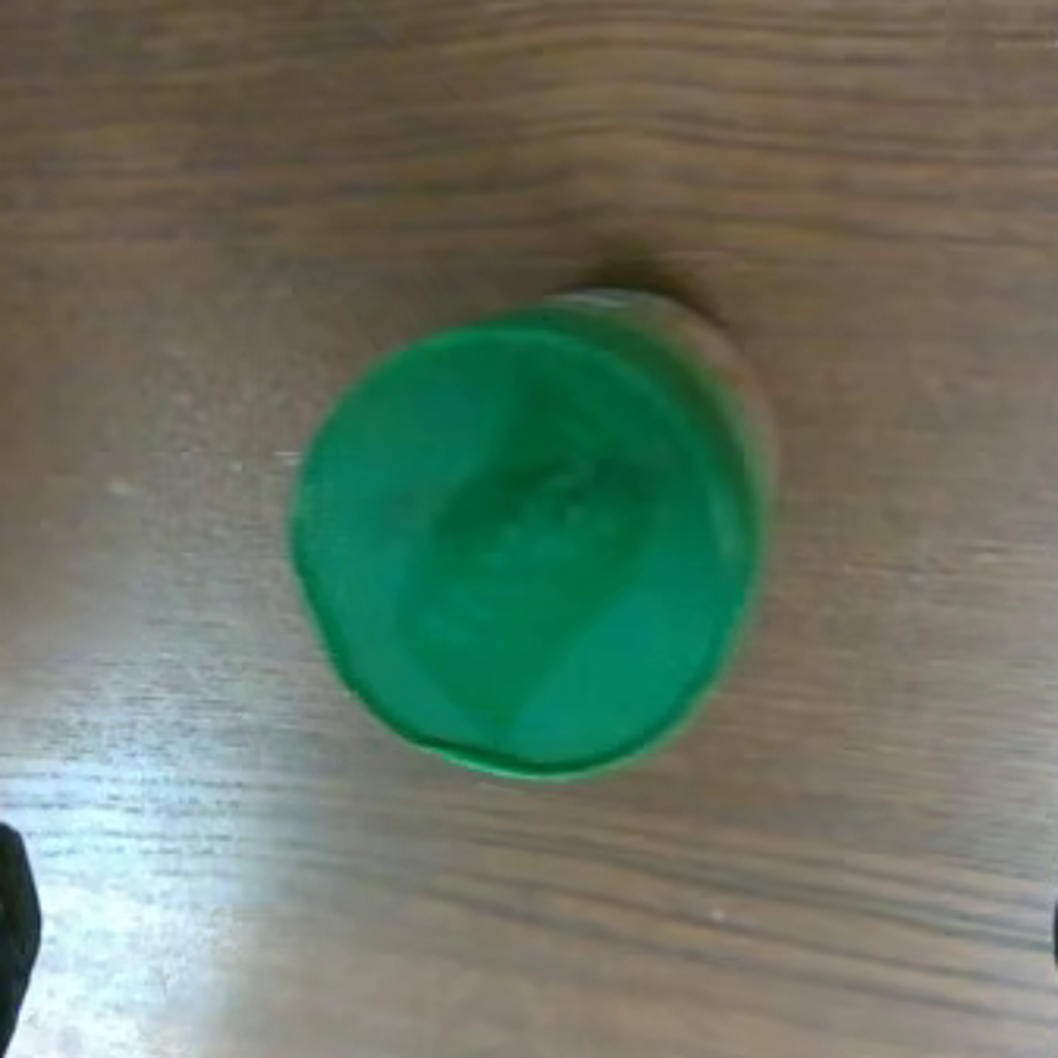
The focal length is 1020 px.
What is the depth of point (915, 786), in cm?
22.0
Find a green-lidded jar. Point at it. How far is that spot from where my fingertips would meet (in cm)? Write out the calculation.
Where the fingertips would meet: at (532, 885), depth ≈ 9.5 cm
Green-lidded jar: at (532, 503), depth ≈ 13.5 cm
Forward = object depth − fingertip depth = 13.5 − 9.5 = 4.0 cm
Right of the fingertips ≈ 0.0 cm
Down from the fingertips ≈ -3.6 cm
Straight-line distance = √(forward² + right² + down²) = √(4.0² + 0.0² + (-3.6)²) = 5.4 cm
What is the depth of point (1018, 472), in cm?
19.9
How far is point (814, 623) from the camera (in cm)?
21.7
